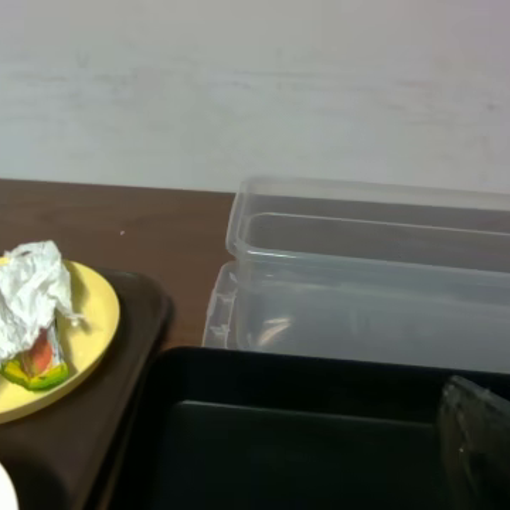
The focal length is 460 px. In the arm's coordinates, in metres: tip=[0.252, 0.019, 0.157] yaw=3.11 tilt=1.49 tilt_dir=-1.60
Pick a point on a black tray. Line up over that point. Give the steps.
Black tray: pixel (269, 431)
Where the gripper would land: below the image
Gap right in the image ≈ 0.042 m
Gap up in the image ≈ 0.134 m
Image right, in the arm's axes = (cos(yaw), sin(yaw)) = (cos(3.11), sin(3.11)) = (-1.000, 0.032)
Image up, in the arm's axes = (-sin(yaw), cos(yaw)) = (-0.032, -1.000)
Move = gap right × image right + gap up × image up = 0.042 × (-1.000, 0.032) + 0.134 × (-0.032, -1.000) = (-0.046, -0.133) m
New position = tip + move = (0.252, 0.019) + (-0.046, -0.133) = (0.206, -0.114) m
Length of the move = √((-0.046)² + (-0.133)²) = 0.141 m
Lined up before moving (within 0.02 m)? 0.141 ≥ 0.02, so no
